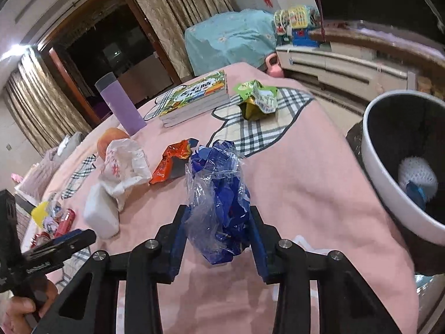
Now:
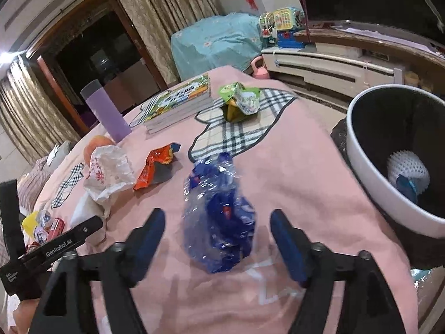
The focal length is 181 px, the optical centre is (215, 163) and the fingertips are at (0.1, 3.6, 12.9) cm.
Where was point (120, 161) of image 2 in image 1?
[137, 154]
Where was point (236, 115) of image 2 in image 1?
[255, 113]
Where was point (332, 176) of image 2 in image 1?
[347, 179]
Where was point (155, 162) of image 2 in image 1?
[172, 157]
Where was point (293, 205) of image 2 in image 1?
[309, 206]
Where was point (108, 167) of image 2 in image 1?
[124, 161]
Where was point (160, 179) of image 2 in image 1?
[177, 173]
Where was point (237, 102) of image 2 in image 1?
[255, 100]
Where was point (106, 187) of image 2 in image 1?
[121, 181]
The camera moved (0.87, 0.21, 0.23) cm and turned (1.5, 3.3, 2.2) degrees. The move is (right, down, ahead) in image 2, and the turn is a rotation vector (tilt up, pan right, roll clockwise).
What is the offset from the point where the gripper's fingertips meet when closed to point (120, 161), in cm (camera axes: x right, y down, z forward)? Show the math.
Same point in image 1: (137, 154)
Lens distortion: too large to triangulate
Depth by eye ≈ 23.0 cm
Right of the camera ≈ -13.4 cm
Down from the camera ≈ -0.3 cm
From the fingertips = (right, down, depth) - fingertips = (-13.4, -0.3, 23.0) - (0.1, 3.6, 12.9) = (-13.5, -3.9, 10.1) cm
Between the fingers? no
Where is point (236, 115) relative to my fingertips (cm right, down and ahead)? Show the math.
Same point in image 1: (255, 113)
Lens distortion: small
With the camera's turn undone = (255, 113) rotated by (-1.5, -3.3, -2.2) degrees = (242, 117)
Parallax in x = 242 - 236 = 6 px, too small to triangulate
Depth by eye ≈ 24.7 cm
Right of the camera ≈ 3.0 cm
Down from the camera ≈ -6.8 cm
From the fingertips = (right, down, depth) - fingertips = (3.0, -6.8, 24.7) - (0.1, 3.6, 12.9) = (2.9, -10.4, 11.8) cm
Between the fingers? no
